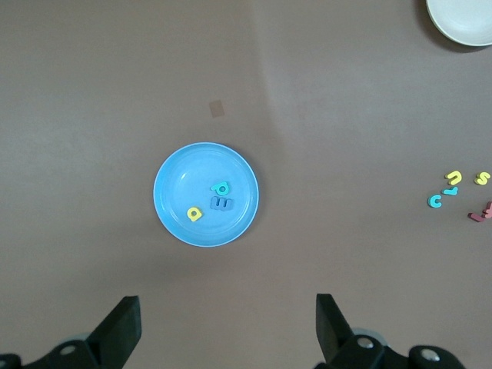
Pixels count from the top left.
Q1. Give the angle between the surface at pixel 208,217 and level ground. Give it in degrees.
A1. 2

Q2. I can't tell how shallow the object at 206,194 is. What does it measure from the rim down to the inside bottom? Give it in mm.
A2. 17

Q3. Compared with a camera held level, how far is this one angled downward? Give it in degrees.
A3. 84

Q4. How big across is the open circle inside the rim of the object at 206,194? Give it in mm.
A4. 186

